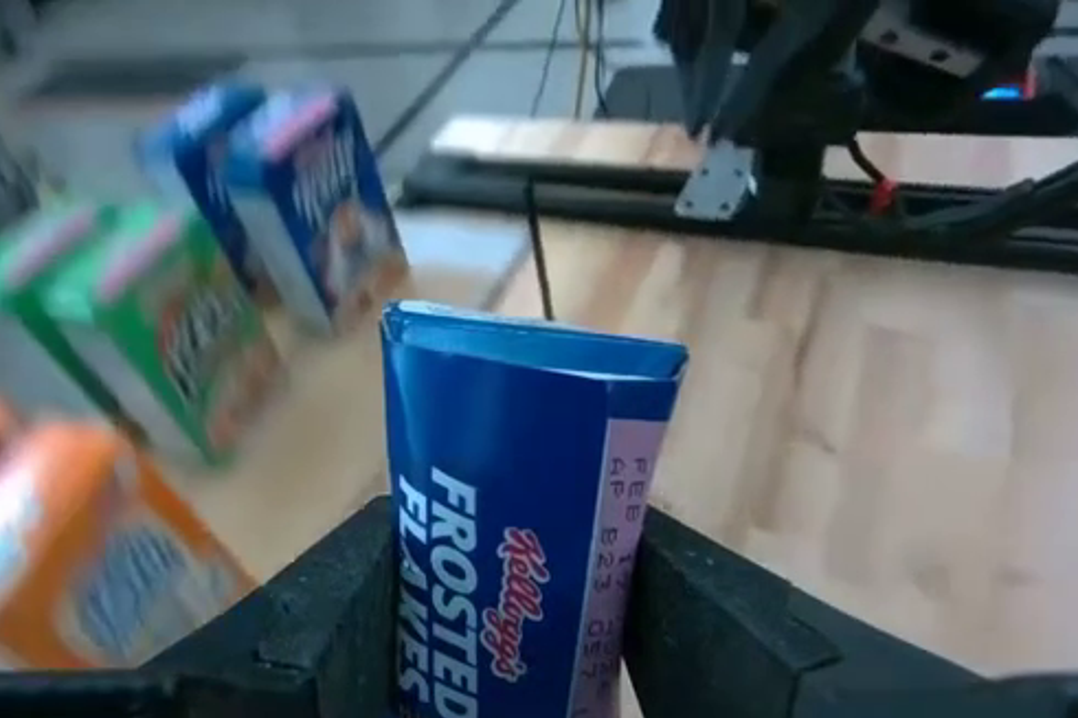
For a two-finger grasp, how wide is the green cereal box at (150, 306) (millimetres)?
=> About 78 mm
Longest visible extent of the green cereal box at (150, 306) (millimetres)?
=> About 116 mm
